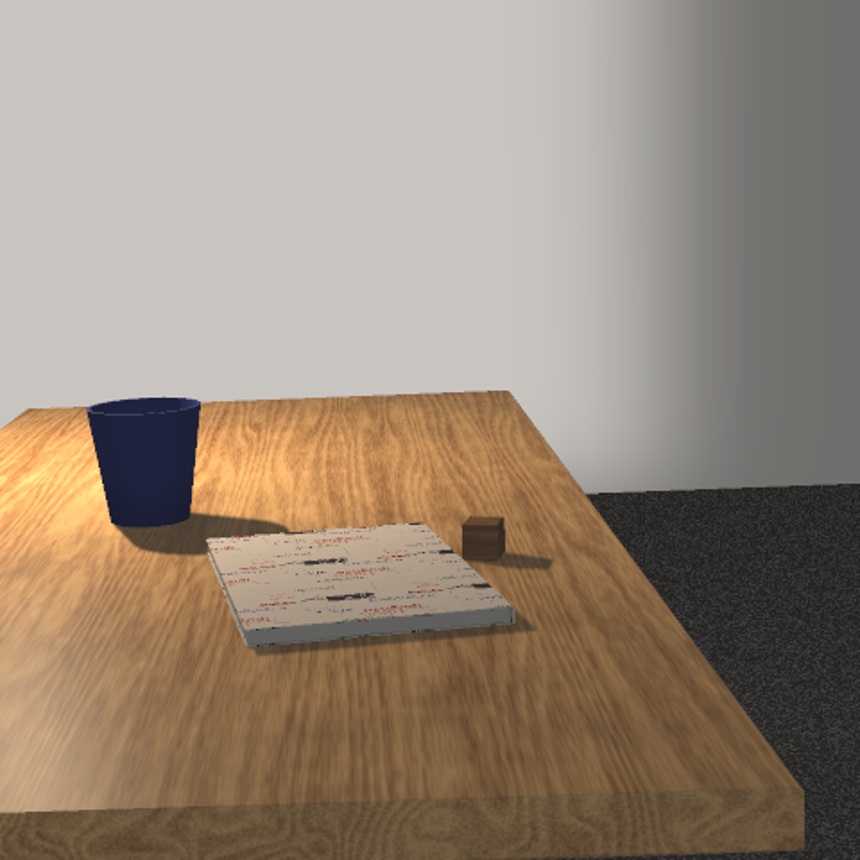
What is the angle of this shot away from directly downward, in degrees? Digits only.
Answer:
80
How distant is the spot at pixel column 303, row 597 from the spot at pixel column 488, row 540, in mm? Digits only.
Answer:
172
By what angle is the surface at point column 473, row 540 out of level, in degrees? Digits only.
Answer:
90
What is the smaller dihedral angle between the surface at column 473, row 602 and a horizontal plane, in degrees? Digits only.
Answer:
2
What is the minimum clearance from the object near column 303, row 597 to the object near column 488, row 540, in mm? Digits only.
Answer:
9
